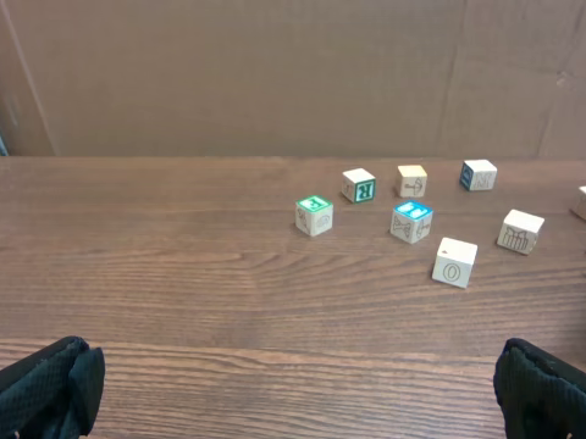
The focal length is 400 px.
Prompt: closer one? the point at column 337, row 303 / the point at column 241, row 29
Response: point at column 337, row 303

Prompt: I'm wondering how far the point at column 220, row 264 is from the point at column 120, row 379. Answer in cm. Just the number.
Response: 14.2

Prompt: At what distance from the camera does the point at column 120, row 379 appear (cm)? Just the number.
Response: 27.7

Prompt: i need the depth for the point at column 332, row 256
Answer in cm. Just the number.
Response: 39.7

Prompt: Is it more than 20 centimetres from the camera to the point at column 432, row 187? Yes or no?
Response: Yes.

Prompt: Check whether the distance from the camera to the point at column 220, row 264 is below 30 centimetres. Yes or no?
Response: No.

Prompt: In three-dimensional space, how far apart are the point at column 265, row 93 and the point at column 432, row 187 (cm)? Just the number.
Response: 27.6

